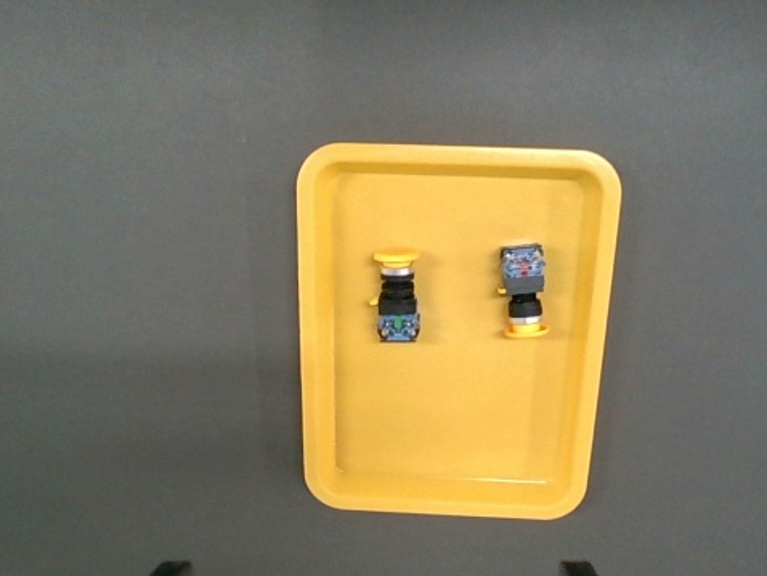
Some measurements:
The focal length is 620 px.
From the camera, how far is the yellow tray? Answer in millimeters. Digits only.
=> 593
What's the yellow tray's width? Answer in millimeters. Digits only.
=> 263
